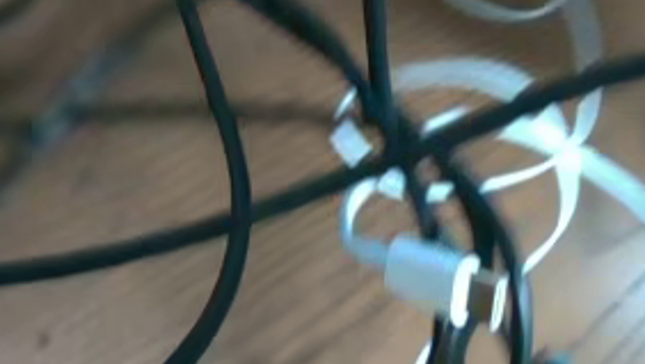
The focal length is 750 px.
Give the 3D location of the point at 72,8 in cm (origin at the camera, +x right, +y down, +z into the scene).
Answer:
(-7.5, -5.3, 24.9)

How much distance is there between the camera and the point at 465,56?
0.33 meters

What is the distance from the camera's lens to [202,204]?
25.5 centimetres

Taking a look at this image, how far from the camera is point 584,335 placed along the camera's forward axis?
1.097ft

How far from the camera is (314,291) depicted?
0.27 meters

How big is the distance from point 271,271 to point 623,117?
23.2 centimetres

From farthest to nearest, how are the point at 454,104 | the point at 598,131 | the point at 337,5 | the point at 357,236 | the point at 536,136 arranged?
the point at 598,131, the point at 536,136, the point at 454,104, the point at 337,5, the point at 357,236

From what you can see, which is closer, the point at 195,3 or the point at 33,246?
the point at 33,246

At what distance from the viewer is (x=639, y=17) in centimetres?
42.1

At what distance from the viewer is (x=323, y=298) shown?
0.883 feet

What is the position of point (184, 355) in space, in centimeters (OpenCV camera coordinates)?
(-4.1, 5.4, 24.0)

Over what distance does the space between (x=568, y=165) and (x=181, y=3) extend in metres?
0.20

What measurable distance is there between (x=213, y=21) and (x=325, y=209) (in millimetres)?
76

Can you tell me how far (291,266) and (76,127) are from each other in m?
0.08

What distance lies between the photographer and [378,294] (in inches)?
11.08

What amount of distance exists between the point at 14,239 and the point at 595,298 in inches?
9.81

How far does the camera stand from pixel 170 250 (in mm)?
246

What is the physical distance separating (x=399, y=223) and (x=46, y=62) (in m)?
0.13

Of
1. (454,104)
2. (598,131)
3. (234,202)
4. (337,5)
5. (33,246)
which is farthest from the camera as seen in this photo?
(598,131)

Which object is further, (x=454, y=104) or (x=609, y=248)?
(x=609, y=248)

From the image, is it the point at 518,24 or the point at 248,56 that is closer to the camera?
the point at 248,56

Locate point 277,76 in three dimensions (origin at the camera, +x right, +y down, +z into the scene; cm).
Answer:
(-1.5, -3.8, 28.1)

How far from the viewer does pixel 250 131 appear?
27.0 centimetres
